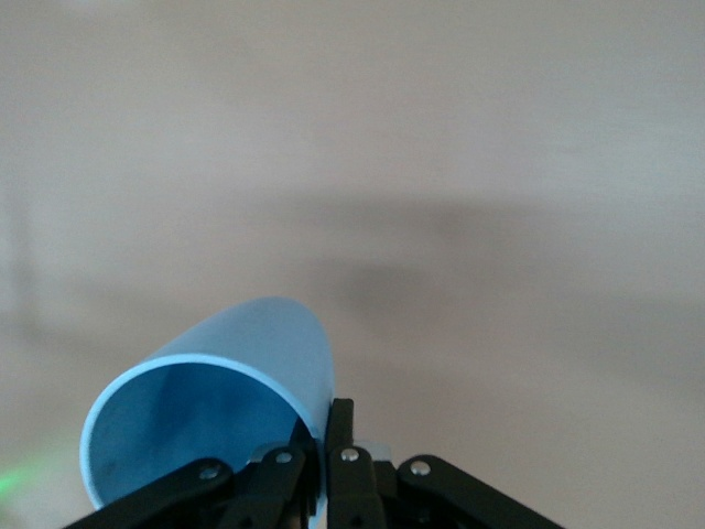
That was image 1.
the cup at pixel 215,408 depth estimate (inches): 7.6
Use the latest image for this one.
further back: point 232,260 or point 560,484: point 232,260
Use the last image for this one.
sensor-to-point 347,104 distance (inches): 16.4
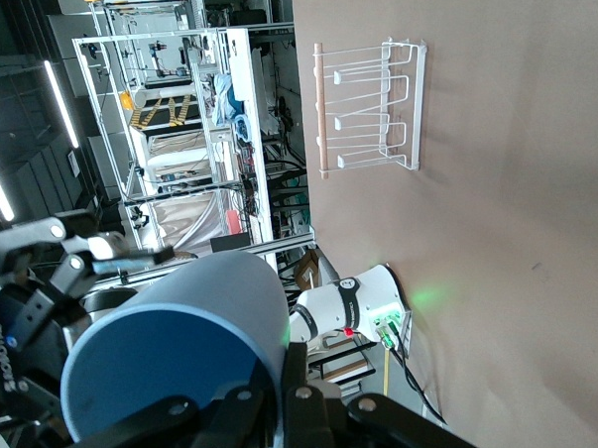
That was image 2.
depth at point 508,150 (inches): 20.8
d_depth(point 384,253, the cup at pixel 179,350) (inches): 31.8
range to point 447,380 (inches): 32.1
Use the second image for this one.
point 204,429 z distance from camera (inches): 3.8
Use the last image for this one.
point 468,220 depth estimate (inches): 25.4
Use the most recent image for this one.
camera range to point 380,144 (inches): 34.6
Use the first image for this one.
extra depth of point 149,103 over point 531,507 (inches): 4.2
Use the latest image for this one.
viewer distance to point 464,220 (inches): 25.7
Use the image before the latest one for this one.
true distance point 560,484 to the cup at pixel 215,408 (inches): 13.9
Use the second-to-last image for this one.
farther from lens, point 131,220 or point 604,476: point 131,220
